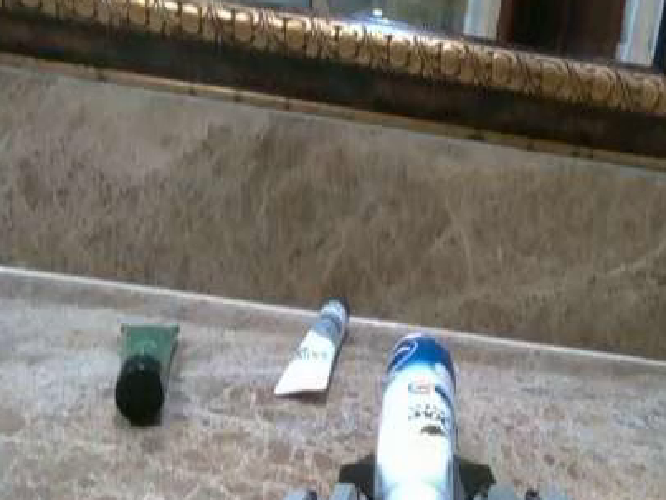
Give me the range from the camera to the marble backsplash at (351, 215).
Approximately 0.445 metres
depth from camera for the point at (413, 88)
Approximately 0.423 metres
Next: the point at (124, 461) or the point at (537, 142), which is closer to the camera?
The point at (124, 461)
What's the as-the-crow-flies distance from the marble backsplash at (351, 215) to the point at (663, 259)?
Approximately 0.266 metres
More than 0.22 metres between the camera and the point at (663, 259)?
Yep
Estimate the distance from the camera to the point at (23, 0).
Approximately 0.431 metres
